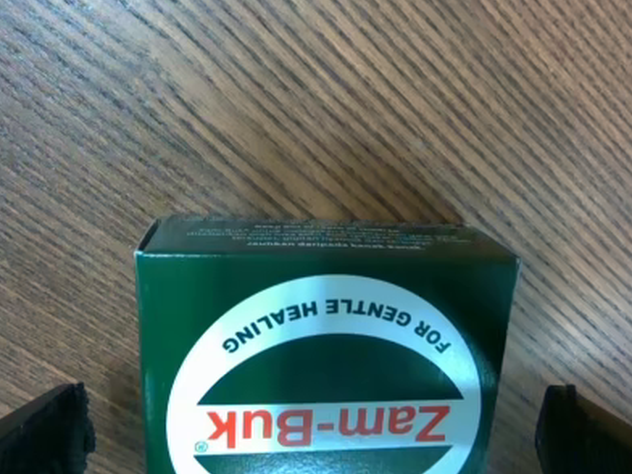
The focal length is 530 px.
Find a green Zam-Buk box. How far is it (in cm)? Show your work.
Location: (324, 323)
Opposite edges: (142, 366), (500, 366)
Size in pixels = 500 − 142 = 358 px
Real size ≈ 6.2 cm
Distance from the camera = focal length × real size ÷ size in pixels = 530 × 6.2 ÷ 358 = 9.2 cm
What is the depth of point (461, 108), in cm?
10.7
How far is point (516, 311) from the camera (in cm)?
11.9
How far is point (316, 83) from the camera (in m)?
0.102
